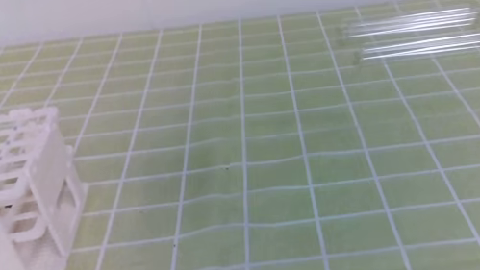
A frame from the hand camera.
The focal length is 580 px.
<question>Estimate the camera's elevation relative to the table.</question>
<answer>approximately 23.7 centimetres</answer>
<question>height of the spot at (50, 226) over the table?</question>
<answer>approximately 3.8 centimetres</answer>
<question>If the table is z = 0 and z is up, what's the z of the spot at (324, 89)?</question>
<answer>approximately 0.0 centimetres</answer>
